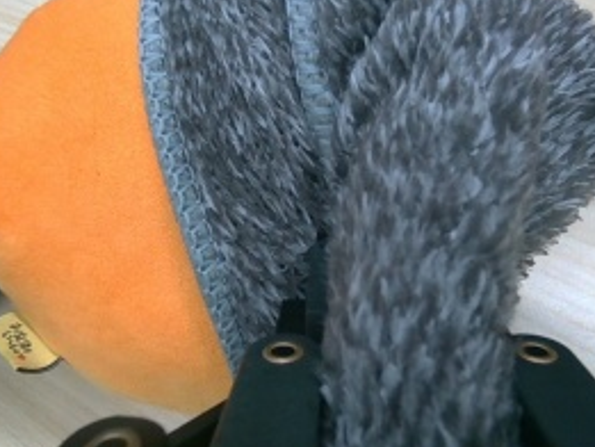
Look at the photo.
- From the camera's point of view, which is nearer: the fuzzy grey cloth cap at (404, 140) or the toy at (51, 197)?
- the fuzzy grey cloth cap
- From the camera's point of view, which is nearer: the spot at pixel (306, 190) or the spot at pixel (457, 320)?
- the spot at pixel (457, 320)
- From the camera's point of view, which is nearer: the spot at pixel (206, 55) or the spot at pixel (349, 388)?
- the spot at pixel (349, 388)
- Any idea how far the toy at (51, 197) is from the fuzzy grey cloth cap at (404, 140)?
- 2.7 in
